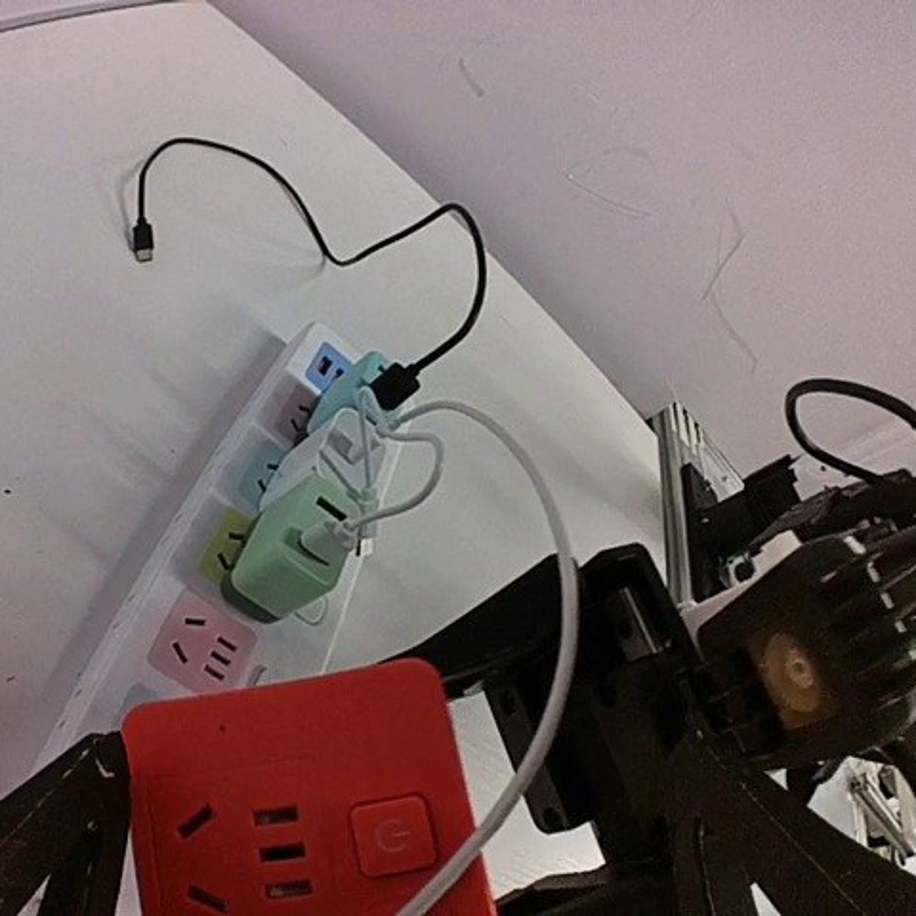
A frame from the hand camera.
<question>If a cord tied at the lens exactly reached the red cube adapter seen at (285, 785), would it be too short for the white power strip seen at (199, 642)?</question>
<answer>Yes</answer>
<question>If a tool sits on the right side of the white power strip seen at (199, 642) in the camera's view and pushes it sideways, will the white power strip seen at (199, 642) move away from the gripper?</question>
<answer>Yes</answer>
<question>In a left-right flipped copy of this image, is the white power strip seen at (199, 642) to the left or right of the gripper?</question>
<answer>Right</answer>
